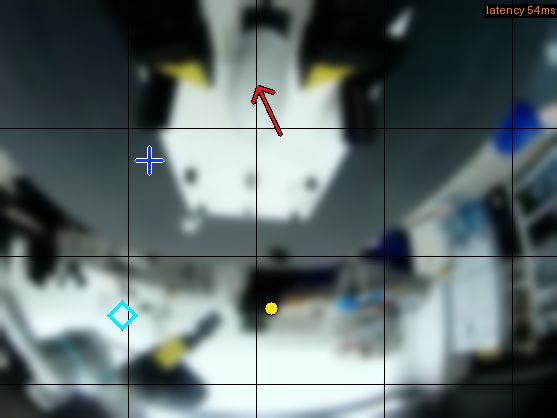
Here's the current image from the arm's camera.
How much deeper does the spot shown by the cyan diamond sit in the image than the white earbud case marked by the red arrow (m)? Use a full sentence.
The distance from the camera to the spot shown by the cyan diamond minus the distance to the white earbud case marked by the red arrow comes out to 2.25m.
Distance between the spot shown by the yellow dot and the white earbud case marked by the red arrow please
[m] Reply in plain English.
Straight-line distance, the spot shown by the yellow dot to the white earbud case marked by the red arrow: 2.01m.
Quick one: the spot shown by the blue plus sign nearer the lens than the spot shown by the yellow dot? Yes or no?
yes
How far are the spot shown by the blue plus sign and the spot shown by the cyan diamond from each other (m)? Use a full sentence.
The Euclidean distance from the spot shown by the blue plus sign to the spot shown by the cyan diamond measures 3.16m.
